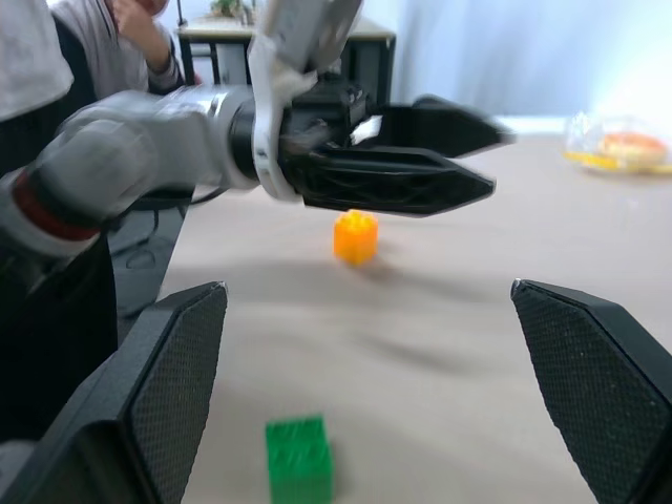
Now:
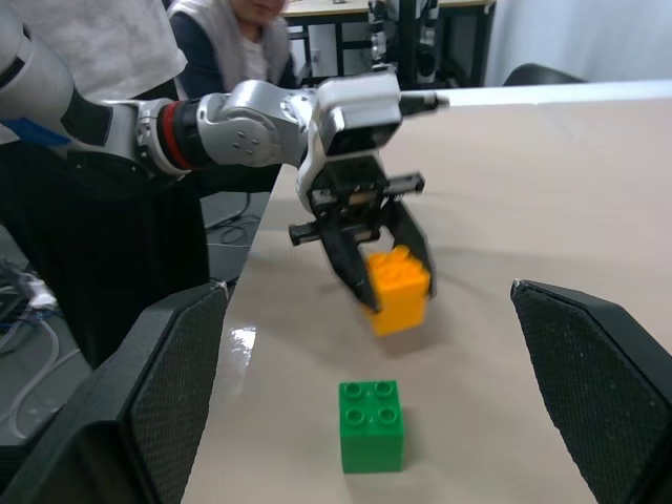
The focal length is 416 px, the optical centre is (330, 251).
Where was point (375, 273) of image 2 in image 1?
moved
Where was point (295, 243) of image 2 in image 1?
moved
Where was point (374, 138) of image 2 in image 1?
moved
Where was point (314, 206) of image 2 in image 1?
moved
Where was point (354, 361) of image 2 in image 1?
[278, 395]
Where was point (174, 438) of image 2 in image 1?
on the gripper
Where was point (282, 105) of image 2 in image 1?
moved
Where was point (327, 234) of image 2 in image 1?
moved
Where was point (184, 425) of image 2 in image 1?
on the gripper
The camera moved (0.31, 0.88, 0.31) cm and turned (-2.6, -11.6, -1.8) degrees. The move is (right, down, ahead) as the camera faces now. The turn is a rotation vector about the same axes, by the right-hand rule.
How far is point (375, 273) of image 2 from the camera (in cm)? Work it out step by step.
Same point in image 1: it moved, so can't triangulate
Estimated depth ≈ 25.6 cm
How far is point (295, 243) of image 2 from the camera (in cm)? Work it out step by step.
Same point in image 1: it moved, so can't triangulate
Estimated depth ≈ 30.3 cm
